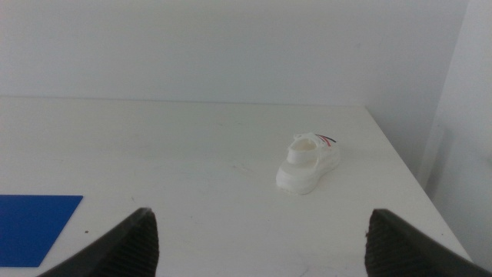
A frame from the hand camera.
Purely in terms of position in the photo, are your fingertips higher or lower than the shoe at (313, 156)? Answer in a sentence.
In the photo, the fingertips appear lower than the shoe at (313, 156).
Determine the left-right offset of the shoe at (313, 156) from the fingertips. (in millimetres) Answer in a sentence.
Taken left-right from the claw, the shoe at (313, 156) is located 77 millimetres to the right.
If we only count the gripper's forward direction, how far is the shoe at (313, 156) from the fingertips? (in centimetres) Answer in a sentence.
Depth-wise, along the approach, the shoe at (313, 156) lies in front of the fingers by 29.4 centimetres.
